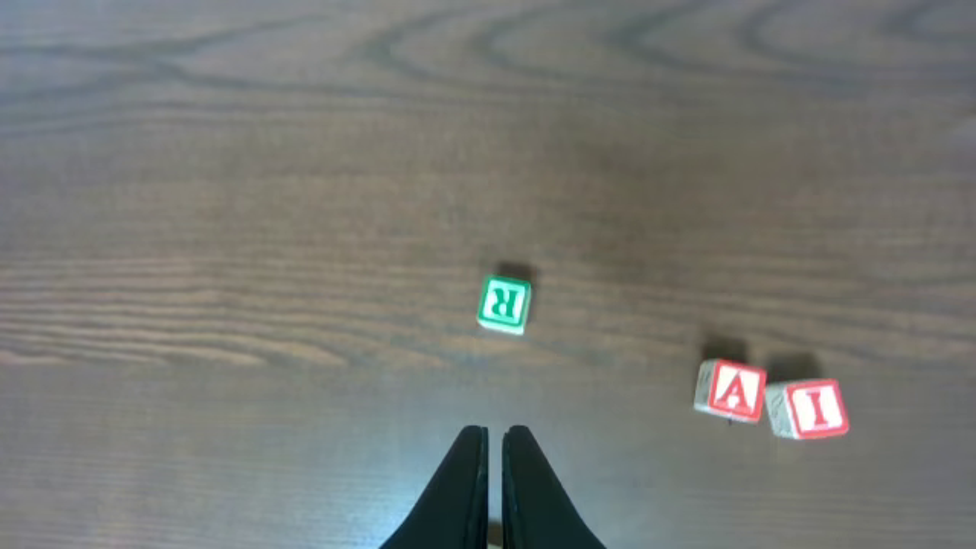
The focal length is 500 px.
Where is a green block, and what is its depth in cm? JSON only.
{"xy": [507, 292], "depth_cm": 31.6}
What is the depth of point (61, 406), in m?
0.36
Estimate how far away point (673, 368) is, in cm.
32.5
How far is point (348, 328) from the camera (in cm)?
35.2
